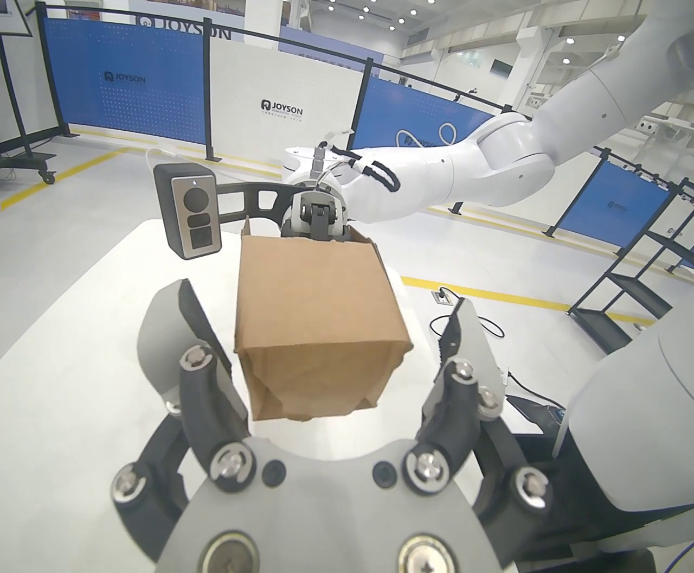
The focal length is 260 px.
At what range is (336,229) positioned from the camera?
0.607 ft

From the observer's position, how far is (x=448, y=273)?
2.012 m

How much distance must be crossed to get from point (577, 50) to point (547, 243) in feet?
11.468

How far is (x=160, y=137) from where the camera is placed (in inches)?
101.44

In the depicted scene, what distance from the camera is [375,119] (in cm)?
251.9

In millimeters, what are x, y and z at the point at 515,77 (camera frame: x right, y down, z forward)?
(2821, -3271, 3681)

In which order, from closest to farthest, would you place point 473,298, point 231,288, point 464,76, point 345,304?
point 345,304, point 231,288, point 473,298, point 464,76

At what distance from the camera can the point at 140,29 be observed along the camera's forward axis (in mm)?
1988

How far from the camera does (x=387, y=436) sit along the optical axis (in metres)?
0.326

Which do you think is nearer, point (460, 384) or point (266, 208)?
point (460, 384)

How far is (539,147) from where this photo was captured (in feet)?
1.046

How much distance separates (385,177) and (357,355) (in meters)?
0.200

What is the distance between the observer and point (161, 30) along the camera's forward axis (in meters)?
2.010

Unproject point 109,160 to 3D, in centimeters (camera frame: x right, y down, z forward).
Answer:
(-198.7, -116.7, 219.4)

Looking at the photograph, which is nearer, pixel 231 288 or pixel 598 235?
pixel 231 288

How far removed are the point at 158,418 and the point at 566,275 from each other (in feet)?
10.865

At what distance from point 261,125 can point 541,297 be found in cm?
298.6

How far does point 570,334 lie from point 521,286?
20.21 inches

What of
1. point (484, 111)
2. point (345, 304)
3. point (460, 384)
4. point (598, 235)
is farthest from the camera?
point (598, 235)

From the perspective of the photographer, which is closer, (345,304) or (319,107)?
(345,304)

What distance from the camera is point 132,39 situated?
2.030 m

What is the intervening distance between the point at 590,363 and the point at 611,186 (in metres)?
2.812

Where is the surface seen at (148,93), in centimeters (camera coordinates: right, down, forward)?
(-174.6, -188.7, 231.3)
